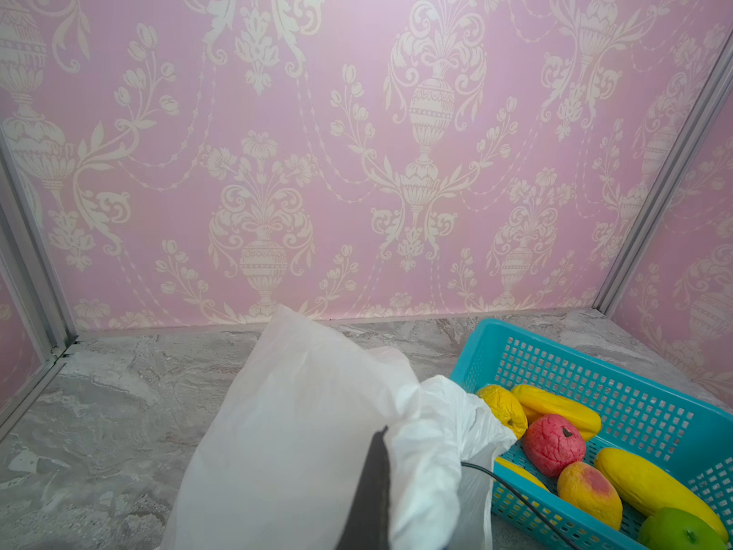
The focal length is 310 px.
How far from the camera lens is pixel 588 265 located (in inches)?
30.65

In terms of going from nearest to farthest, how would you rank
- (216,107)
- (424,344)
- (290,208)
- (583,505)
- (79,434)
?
1. (583,505)
2. (79,434)
3. (216,107)
4. (290,208)
5. (424,344)

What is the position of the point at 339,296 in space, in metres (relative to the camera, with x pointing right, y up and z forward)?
(-0.054, -0.043, 0.664)

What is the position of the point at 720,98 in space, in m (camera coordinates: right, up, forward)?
(0.753, 0.351, 0.587)

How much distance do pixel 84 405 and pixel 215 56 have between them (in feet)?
1.573

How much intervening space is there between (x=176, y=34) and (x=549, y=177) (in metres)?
0.690

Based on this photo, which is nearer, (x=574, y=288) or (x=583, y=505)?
(x=583, y=505)

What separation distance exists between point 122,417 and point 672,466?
0.778 metres

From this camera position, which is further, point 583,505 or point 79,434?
point 79,434

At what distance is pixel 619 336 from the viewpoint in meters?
0.715

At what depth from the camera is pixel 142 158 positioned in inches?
19.16

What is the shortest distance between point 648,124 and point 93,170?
1.039m

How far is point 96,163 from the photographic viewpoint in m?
0.478

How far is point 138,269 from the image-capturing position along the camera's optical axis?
0.560 metres

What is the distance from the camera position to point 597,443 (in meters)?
0.461

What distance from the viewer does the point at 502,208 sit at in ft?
2.132

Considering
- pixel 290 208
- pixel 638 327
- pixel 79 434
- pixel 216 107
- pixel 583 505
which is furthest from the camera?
pixel 638 327

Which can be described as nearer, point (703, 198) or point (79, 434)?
point (79, 434)

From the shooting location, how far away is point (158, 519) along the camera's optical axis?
13.44 inches

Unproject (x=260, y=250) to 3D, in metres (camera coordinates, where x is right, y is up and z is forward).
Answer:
(-0.191, 0.043, 0.586)

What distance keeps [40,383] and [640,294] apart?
1.218 meters

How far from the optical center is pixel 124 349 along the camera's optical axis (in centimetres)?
53.7

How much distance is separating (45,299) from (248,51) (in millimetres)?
474
